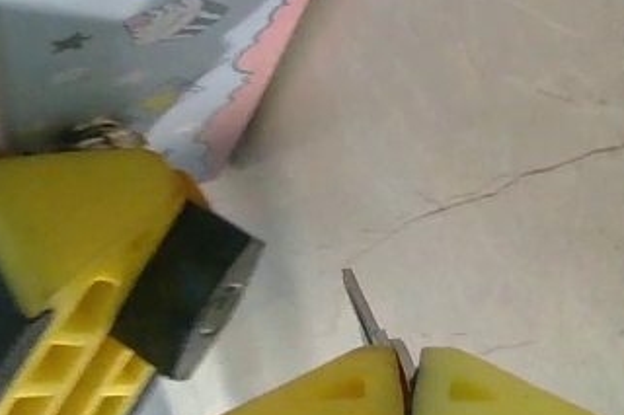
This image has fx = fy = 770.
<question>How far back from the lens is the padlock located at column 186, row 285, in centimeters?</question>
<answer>15</answer>
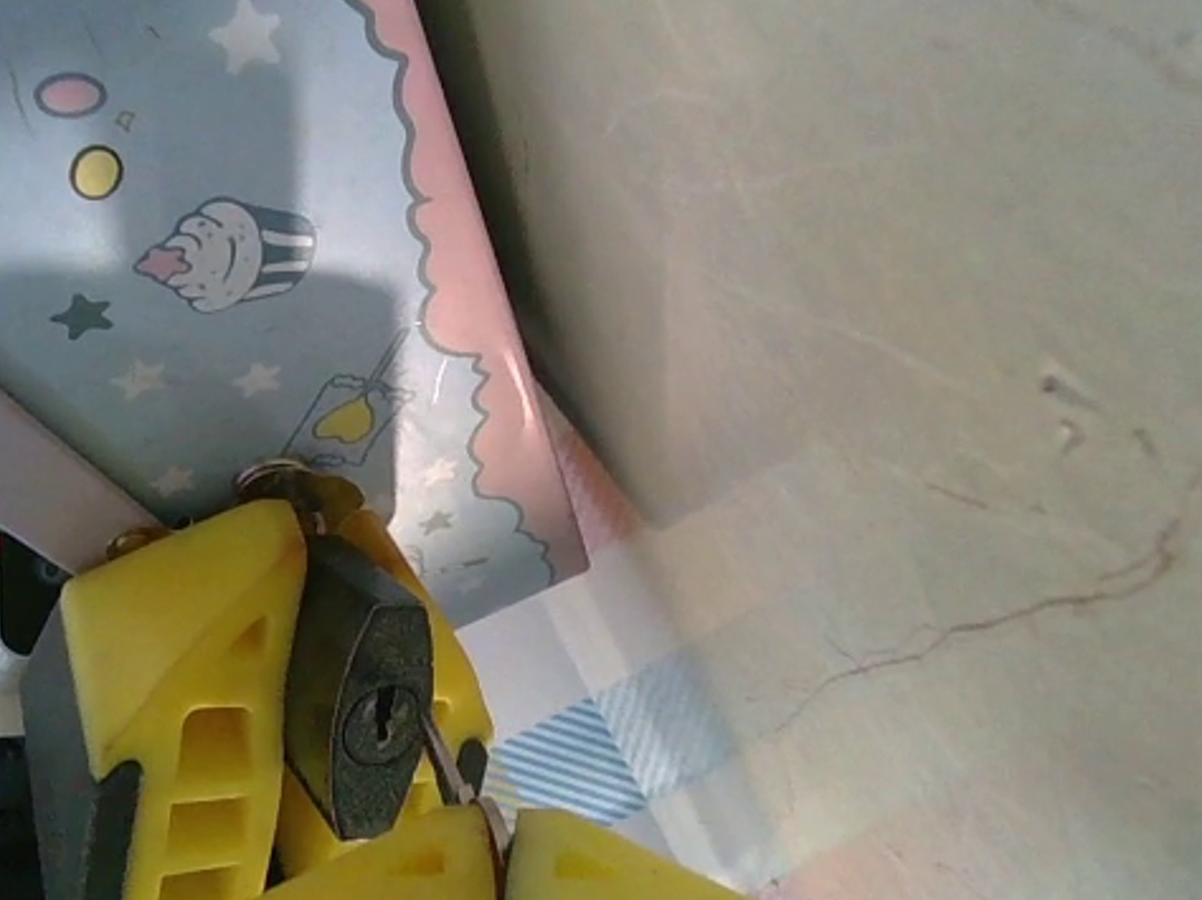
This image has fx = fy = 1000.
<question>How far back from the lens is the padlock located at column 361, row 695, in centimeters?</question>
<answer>13</answer>
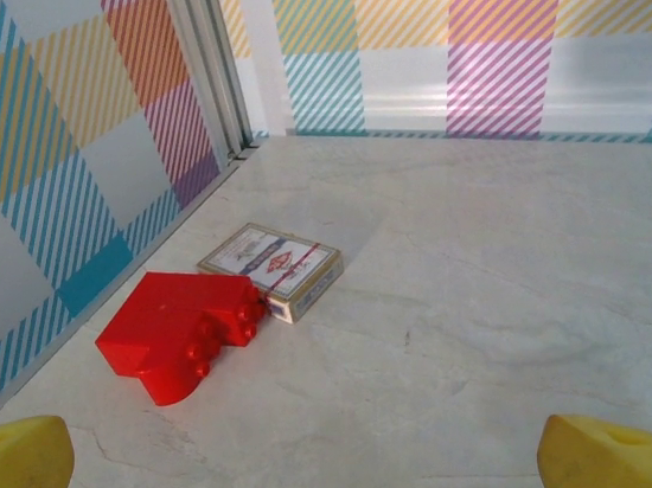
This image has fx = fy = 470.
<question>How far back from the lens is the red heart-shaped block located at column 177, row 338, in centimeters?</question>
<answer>26</answer>
